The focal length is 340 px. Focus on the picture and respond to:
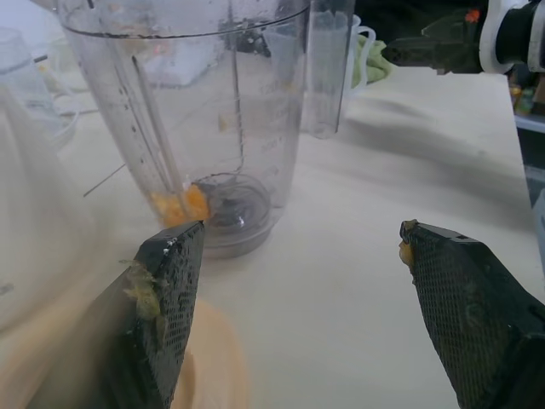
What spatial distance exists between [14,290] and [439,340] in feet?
0.739

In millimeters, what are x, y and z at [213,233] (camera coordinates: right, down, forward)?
(-38, 19, 217)

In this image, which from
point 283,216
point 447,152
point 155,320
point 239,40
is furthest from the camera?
point 447,152

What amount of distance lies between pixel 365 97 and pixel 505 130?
17.2 cm

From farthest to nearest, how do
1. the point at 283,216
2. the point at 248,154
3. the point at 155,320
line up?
the point at 283,216 > the point at 248,154 > the point at 155,320

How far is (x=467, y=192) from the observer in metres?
0.302

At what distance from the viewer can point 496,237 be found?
25.9 centimetres

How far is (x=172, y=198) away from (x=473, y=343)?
16.5 centimetres

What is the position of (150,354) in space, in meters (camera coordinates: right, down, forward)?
(-0.021, 0.026, 0.059)

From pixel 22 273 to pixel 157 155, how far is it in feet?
0.370

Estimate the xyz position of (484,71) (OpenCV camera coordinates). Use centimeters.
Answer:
(20.1, -12.7, 31.2)

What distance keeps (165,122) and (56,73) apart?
429 mm

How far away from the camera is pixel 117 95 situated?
0.492 feet

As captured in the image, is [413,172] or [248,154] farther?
[413,172]

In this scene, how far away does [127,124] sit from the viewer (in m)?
0.161

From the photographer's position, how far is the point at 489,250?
7.2cm

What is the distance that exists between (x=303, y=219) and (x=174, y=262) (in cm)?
21.2

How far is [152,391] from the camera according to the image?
0.200 ft

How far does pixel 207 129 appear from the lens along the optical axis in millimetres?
161

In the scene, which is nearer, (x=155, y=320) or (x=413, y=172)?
(x=155, y=320)

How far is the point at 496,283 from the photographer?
2.52 inches

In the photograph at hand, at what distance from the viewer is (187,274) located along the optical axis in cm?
8.4

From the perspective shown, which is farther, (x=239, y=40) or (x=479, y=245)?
(x=239, y=40)
